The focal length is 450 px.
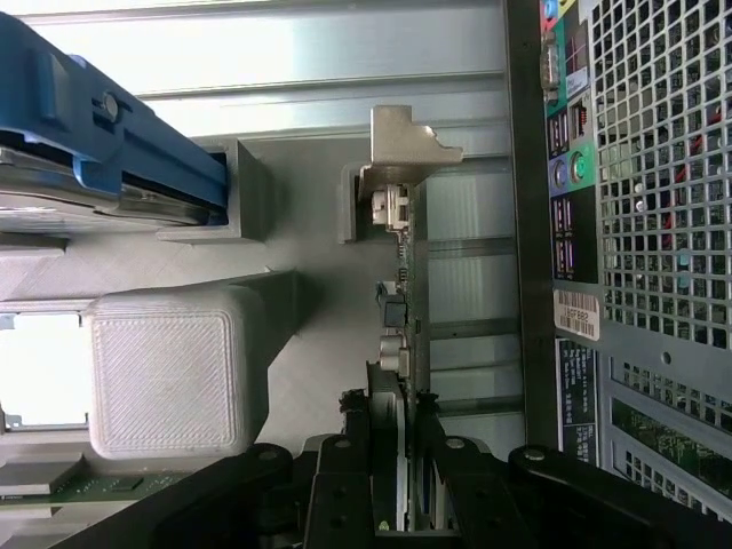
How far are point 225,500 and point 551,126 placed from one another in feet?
0.615

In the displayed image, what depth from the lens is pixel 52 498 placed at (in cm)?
19.1

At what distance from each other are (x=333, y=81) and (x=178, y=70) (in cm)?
7.4

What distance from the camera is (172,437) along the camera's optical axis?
0.247 ft

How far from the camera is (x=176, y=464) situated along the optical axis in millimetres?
216

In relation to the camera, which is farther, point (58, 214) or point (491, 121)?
point (491, 121)

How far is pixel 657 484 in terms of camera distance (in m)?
0.171

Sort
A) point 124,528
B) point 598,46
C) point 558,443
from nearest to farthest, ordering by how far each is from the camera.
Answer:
point 124,528
point 598,46
point 558,443

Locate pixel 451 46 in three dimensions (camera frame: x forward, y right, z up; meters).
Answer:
(0.214, 0.041, 0.112)

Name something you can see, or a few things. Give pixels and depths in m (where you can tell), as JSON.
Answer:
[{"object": "single thin gpu", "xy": [403, 292]}, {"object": "grey plastic tray", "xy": [316, 212], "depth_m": 0.212}]

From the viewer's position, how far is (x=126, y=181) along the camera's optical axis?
0.105 metres

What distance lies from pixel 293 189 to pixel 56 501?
0.168 meters

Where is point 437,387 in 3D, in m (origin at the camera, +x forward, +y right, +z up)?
(0.225, 0.036, -0.053)

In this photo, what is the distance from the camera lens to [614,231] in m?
0.156

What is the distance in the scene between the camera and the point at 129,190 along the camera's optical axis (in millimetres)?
111

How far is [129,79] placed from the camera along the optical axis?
214 millimetres

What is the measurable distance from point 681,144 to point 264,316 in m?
0.120

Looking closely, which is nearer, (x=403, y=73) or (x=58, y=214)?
(x=58, y=214)
